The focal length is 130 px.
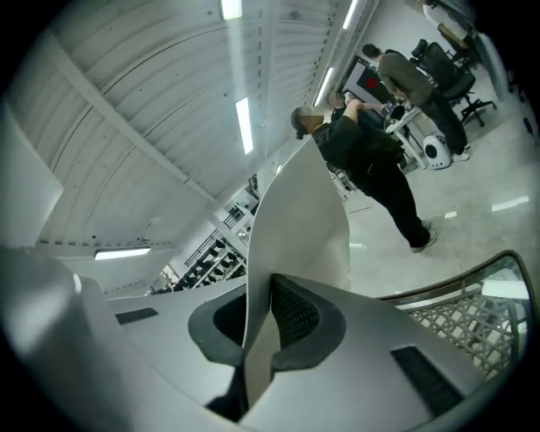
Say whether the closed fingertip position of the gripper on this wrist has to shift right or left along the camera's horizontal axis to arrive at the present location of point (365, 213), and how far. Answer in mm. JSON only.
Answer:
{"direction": "right", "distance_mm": 1705}

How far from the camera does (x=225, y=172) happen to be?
3183 mm

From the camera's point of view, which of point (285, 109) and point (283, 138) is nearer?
point (285, 109)

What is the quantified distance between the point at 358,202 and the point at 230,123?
3143 mm

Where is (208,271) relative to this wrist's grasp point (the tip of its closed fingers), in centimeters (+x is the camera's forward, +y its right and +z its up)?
(269.7, -154.5, -143.2)

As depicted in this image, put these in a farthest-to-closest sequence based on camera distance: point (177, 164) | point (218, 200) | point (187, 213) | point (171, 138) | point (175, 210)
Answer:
point (218, 200), point (187, 213), point (175, 210), point (177, 164), point (171, 138)

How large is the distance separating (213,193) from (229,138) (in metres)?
1.679

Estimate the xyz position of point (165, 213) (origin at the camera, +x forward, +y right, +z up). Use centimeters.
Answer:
(231.0, -229.9, -3.7)

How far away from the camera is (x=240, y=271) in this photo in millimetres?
2926

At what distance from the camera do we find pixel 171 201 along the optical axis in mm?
2250

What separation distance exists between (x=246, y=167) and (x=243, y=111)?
7.753ft

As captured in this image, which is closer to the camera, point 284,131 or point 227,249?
point 227,249

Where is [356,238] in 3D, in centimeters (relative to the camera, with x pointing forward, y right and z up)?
(175.4, 132.5, -42.2)

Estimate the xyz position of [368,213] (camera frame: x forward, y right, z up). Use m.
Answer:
(1.919, 1.693, -0.044)

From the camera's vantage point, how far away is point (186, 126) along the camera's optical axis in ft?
4.708

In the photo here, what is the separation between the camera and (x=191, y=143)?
1.719 meters

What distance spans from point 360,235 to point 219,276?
3.103 meters

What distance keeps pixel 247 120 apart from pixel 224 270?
10.487 ft

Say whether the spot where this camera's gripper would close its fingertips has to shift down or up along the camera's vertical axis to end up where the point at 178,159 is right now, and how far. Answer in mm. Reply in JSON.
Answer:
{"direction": "up", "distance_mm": 899}

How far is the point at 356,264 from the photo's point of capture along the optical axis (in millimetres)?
1345

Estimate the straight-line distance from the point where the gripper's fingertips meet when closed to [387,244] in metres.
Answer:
1.692

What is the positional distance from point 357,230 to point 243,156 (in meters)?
3.165

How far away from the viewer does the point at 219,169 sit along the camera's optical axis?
112.80 inches

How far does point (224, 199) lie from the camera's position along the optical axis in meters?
3.683

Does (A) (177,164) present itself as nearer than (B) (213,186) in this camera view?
Yes

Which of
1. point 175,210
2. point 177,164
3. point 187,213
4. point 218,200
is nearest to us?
point 177,164

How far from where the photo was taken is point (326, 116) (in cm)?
323.3
